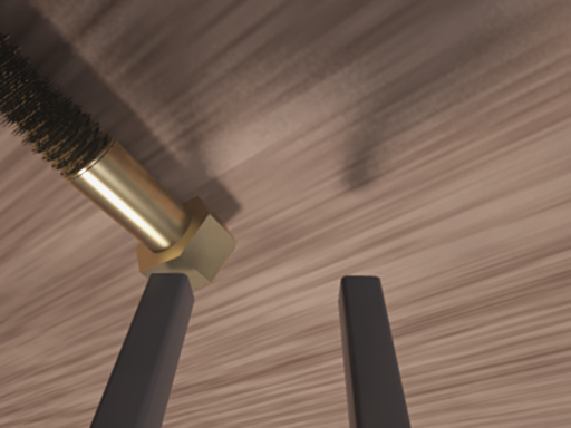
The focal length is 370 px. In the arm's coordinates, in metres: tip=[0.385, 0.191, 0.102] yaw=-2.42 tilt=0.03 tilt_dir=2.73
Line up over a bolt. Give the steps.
Bolt: pixel (113, 177)
Going straight down, the gripper lands at: (271, 201)
Offset right in the image ≈ -0.045 m
Offset up in the image ≈ 0.029 m
Image right, in the arm's axes = (cos(yaw), sin(yaw)) = (cos(-2.42), sin(-2.42)) = (-0.751, -0.661)
Image up, in the arm's axes = (-sin(yaw), cos(yaw)) = (0.661, -0.751)
Move = offset right × image right + offset up × image up = -0.045 × (-0.751, -0.661) + 0.029 × (0.661, -0.751) = (0.053, 0.008) m
New position = tip + move = (0.385, 0.191) + (0.053, 0.008) = (0.438, 0.199) m
Distance to move = √(0.053² + 0.008²) = 0.054 m
Lined up before the move (within 0.02 m)? 0.054 ≥ 0.02, so no
